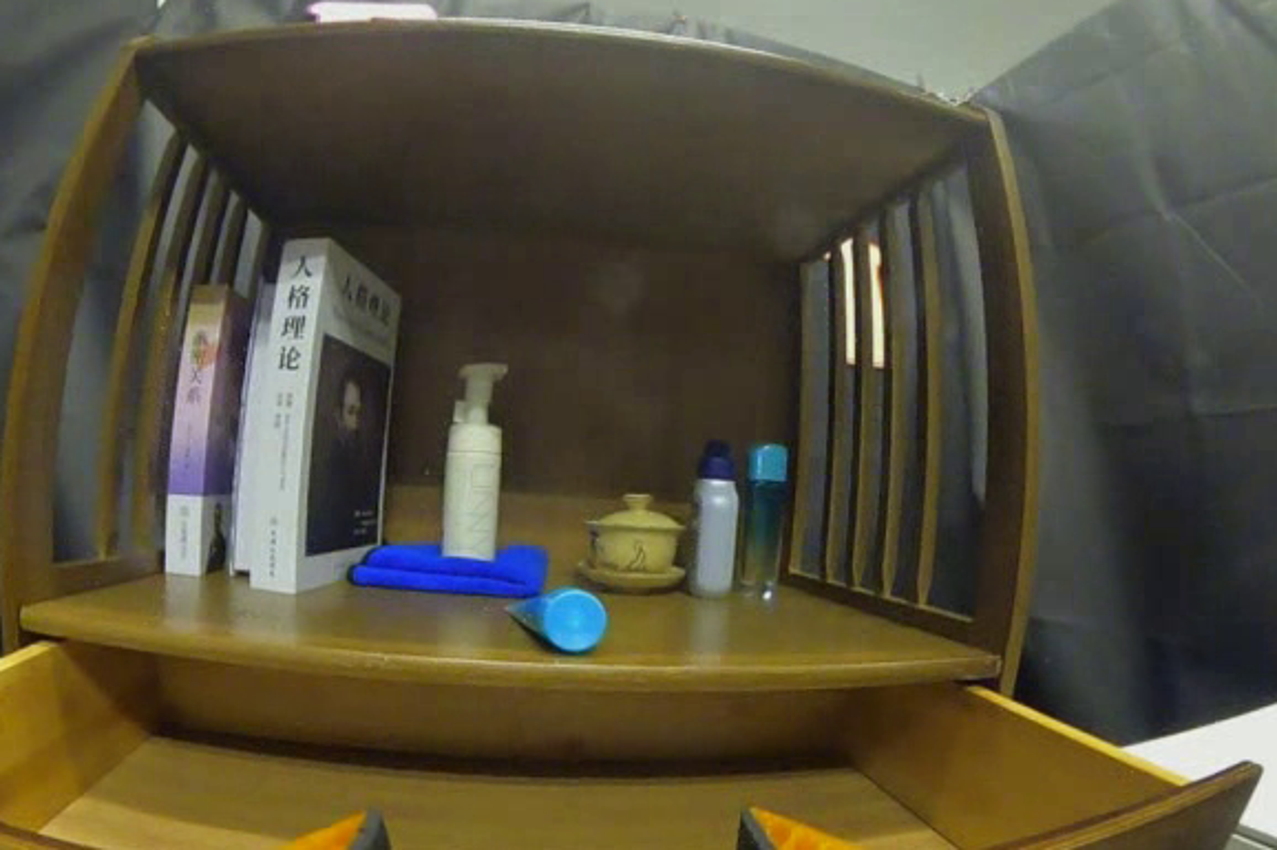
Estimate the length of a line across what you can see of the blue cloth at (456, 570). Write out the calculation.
Physical size ≈ 13.9 cm
Edges: (354, 568), (544, 572)
Size in pixels = √((544 − 354)² + (572 − 568)²) = 190 px
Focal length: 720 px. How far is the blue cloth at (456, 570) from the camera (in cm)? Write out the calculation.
Depth = focal length × physical size ÷ size in pixels = 720 × 13.9 ÷ 190 = 52.7 cm
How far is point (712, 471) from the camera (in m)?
0.57
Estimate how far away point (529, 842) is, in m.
0.35
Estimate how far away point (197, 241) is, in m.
0.47
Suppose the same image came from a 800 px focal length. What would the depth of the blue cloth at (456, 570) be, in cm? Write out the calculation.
Depth = focal length × physical size ÷ size in pixels = 800 × 13.9 ÷ 190 = 58.5 cm
